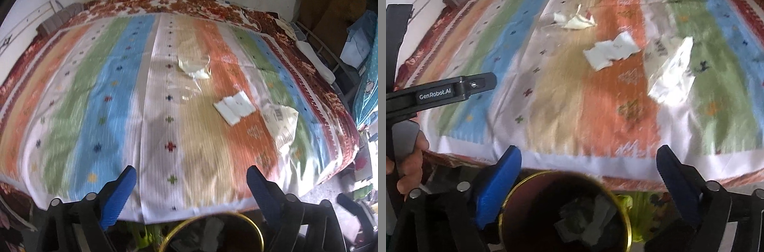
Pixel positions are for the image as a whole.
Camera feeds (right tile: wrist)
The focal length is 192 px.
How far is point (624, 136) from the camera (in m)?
0.278
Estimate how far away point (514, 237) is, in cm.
29.6
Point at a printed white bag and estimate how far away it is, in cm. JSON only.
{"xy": [673, 75], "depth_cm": 27.3}
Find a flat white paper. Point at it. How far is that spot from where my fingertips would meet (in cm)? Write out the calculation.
Where the fingertips would meet: at (590, 150), depth ≈ 12.9 cm
Flat white paper: at (611, 51), depth ≈ 37.0 cm
Forward = object depth − fingertip depth = 37.0 − 12.9 = 24.1 cm
Right of the fingertips ≈ 4.3 cm
Down from the fingertips ≈ -12.6 cm
Distance = √(forward² + right² + down²) = √(24.1² + 4.3² + (-12.6)²) = 27.5 cm
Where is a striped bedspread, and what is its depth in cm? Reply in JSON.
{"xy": [559, 103], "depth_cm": 33.0}
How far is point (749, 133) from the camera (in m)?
0.227
